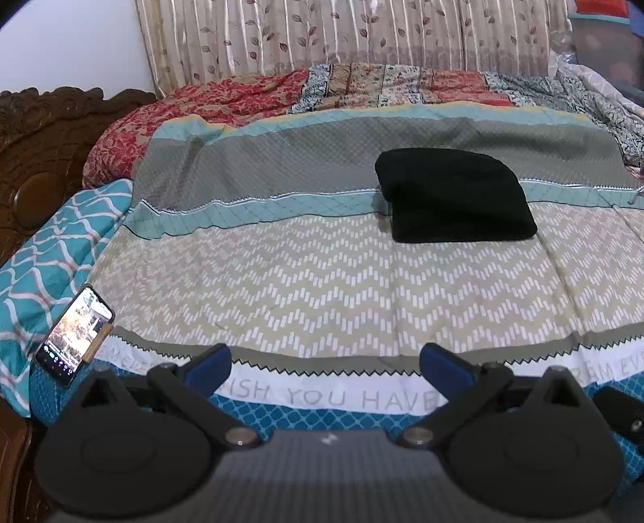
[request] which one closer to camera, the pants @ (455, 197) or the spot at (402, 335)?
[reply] the spot at (402, 335)
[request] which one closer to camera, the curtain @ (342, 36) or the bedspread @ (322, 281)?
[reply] the bedspread
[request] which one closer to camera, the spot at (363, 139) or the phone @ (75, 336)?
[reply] the phone @ (75, 336)
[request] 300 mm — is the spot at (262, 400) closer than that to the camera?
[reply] yep
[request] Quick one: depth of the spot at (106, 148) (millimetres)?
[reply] 592 mm
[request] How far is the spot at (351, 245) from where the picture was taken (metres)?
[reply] 0.390 m
